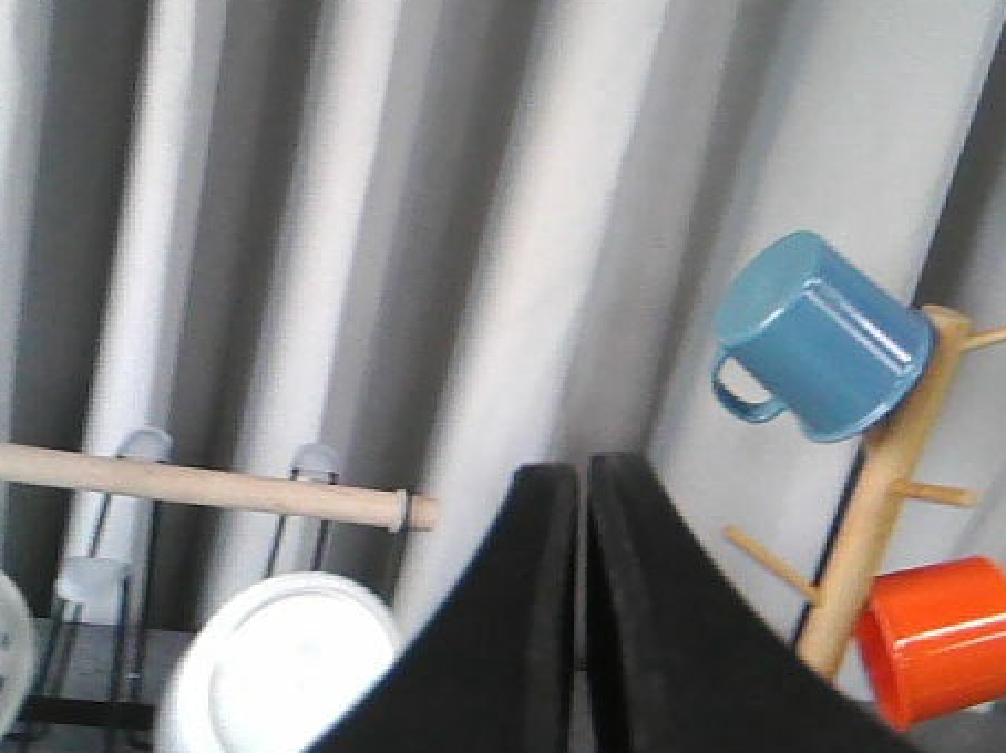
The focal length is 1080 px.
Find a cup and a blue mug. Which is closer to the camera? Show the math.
Cup: pixel (947, 645), depth ~ 50.7 cm
Blue mug: pixel (838, 353), depth ~ 45.7 cm
Compare the depths: 45.7 < 50.7
Closer to the camera: blue mug
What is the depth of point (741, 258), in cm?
60.0
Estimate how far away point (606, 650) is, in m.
0.089
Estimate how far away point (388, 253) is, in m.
0.562
